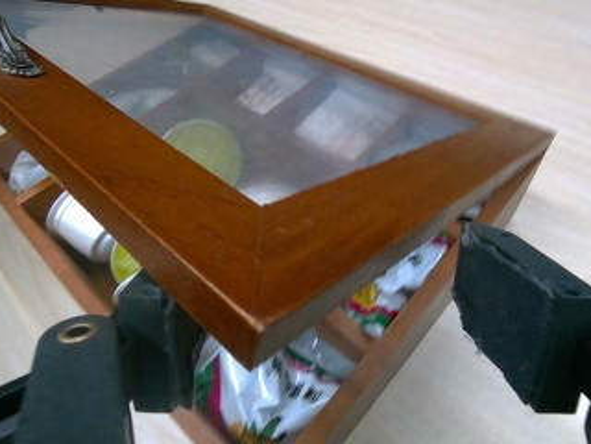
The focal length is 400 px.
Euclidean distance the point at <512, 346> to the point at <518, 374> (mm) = 5
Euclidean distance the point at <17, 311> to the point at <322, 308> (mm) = 232
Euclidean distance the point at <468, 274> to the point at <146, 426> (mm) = 164
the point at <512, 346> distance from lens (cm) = 7.7
